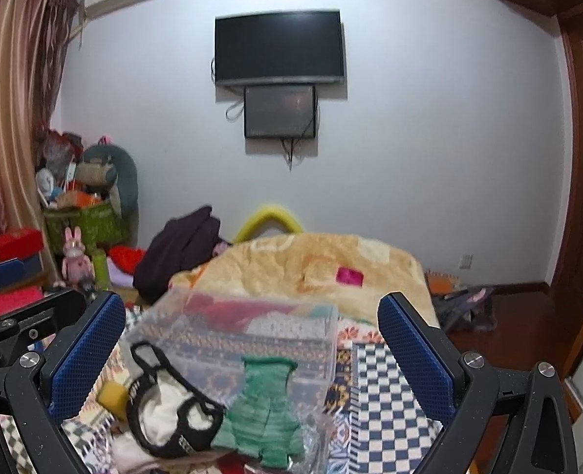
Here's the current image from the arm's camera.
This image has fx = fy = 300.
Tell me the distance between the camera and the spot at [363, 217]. 5.7 feet
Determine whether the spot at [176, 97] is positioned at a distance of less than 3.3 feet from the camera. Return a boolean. false
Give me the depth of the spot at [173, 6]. 4.6 feet
